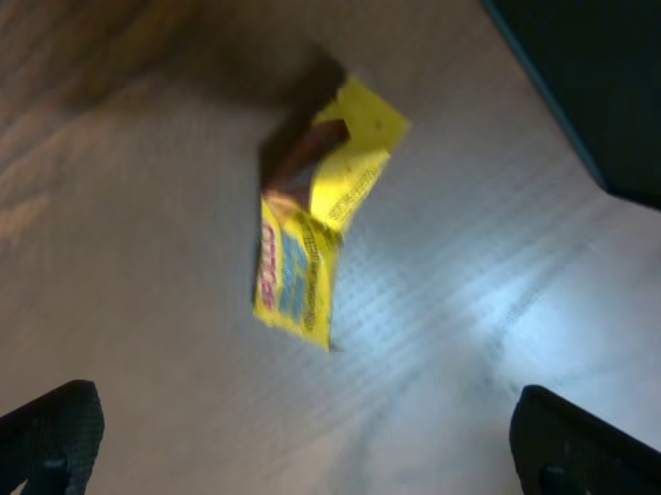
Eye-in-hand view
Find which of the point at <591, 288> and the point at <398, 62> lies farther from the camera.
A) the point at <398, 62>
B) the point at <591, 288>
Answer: B)
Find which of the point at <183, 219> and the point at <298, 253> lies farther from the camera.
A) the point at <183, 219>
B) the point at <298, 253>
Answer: A)
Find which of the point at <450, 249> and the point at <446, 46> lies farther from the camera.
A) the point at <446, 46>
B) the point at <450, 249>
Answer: B)
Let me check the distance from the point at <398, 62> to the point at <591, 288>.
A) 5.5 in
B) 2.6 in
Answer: A)
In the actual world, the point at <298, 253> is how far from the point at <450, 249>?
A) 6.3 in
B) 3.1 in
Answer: B)
